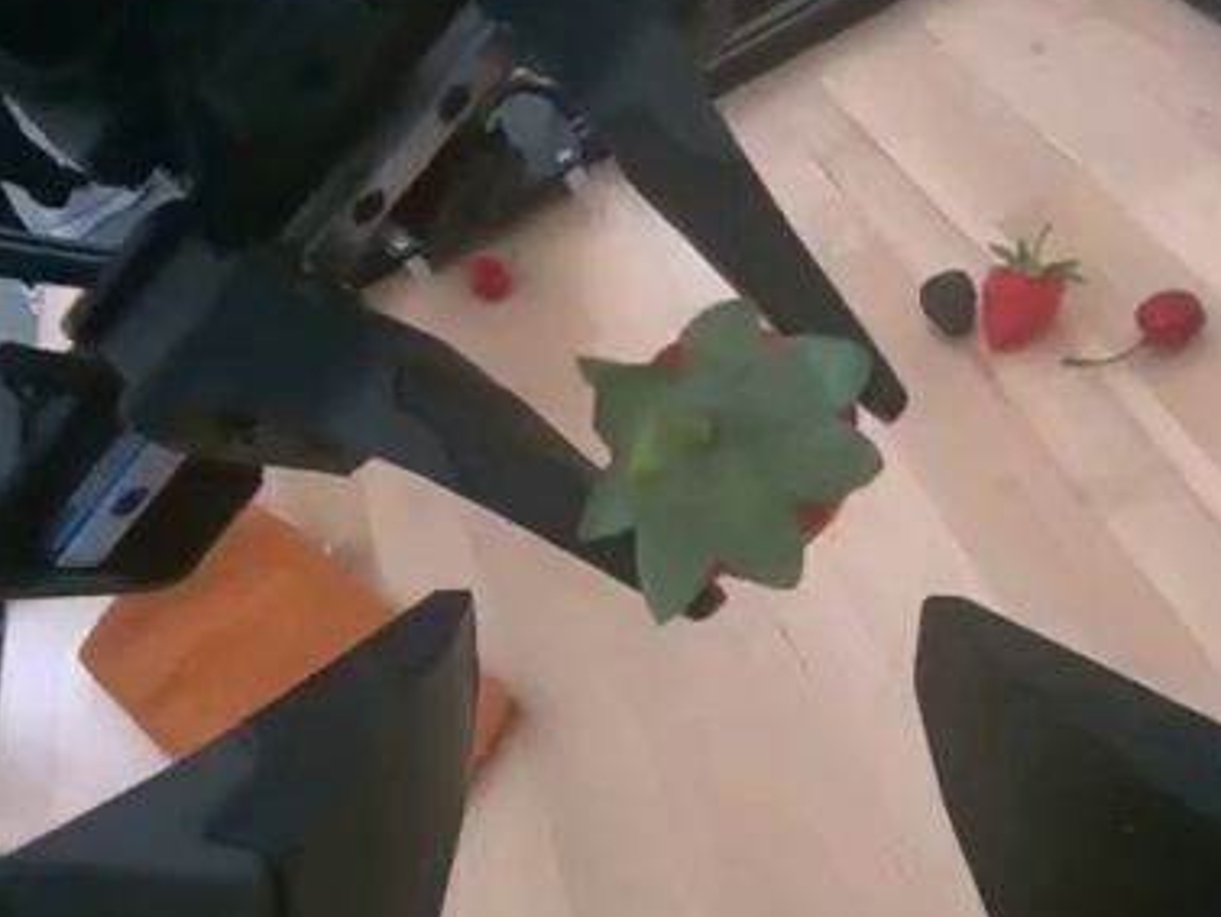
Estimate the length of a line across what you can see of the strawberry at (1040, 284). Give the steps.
True size ≈ 4.0 cm
Edge pixels: (983, 306), (1077, 271)
Size in the image = √((1077 − 983)² + (306 − 271)²) = 100 px
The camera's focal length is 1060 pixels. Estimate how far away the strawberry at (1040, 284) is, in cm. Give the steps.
Depth = focal length × true size / size in the image = 1060 × 4.0 / 100 = 42.4 cm
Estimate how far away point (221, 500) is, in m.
0.19
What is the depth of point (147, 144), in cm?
14.4
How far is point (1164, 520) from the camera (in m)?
0.38
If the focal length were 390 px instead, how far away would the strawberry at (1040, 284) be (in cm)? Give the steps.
Depth = focal length × true size / size in the image = 390 × 4.0 / 100 = 15.6 cm
